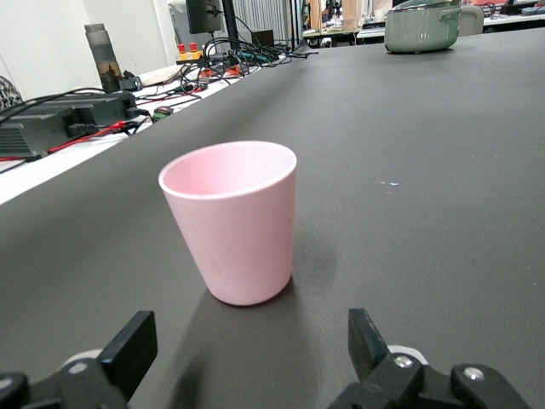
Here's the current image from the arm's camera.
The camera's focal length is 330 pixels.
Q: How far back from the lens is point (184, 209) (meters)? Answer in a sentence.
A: Point (184, 209) sits 0.163m from the camera.
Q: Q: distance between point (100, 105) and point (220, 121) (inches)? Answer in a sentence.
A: A straight line from point (100, 105) to point (220, 121) would be 9.2in long.
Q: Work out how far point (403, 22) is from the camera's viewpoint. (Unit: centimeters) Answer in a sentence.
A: In camera coordinates, point (403, 22) has a depth of 109.4cm.
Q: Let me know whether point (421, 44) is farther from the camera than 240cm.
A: no
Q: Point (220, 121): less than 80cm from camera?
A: yes
